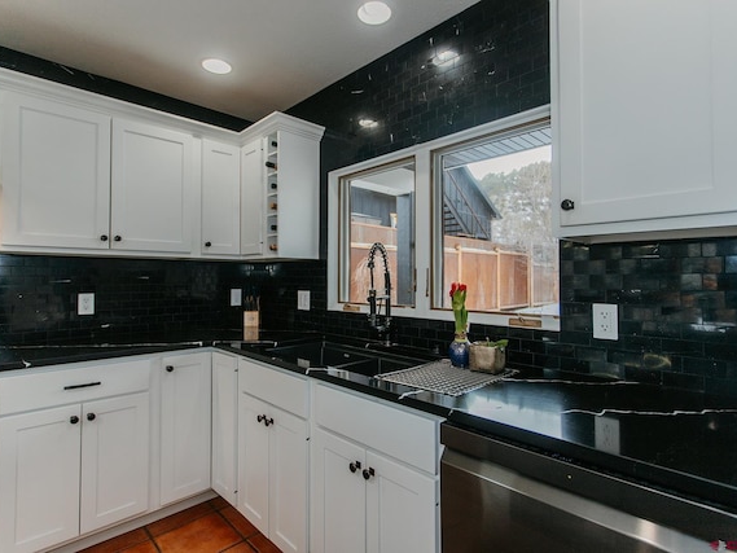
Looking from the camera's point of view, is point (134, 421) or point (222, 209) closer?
point (134, 421)

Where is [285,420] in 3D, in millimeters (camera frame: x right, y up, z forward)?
(-366, -633, 1764)

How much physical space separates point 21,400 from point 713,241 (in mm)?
2666

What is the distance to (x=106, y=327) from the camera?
248cm

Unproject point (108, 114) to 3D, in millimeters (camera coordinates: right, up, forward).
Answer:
(-1456, 905, 2207)

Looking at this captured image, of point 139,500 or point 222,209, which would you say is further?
point 222,209

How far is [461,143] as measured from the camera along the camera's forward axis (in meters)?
1.94

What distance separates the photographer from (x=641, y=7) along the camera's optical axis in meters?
1.16

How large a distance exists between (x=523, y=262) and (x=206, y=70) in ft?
7.00

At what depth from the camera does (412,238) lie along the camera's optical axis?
7.18 ft

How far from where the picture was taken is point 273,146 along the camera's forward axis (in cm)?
256

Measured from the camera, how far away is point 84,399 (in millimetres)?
1843

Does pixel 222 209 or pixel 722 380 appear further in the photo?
pixel 222 209

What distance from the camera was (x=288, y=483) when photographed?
174 centimetres

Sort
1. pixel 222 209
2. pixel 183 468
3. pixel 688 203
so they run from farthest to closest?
pixel 222 209 > pixel 183 468 > pixel 688 203

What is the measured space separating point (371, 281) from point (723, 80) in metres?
1.64

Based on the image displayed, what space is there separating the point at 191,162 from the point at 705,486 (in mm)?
2733

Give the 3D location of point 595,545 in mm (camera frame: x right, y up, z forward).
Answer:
(466, -555, 846)

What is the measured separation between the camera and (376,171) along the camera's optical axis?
7.83 ft

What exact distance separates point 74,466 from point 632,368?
237 centimetres

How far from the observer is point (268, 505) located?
1854 millimetres

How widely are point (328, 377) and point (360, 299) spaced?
1011 millimetres

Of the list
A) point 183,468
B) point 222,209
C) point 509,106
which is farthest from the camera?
point 222,209
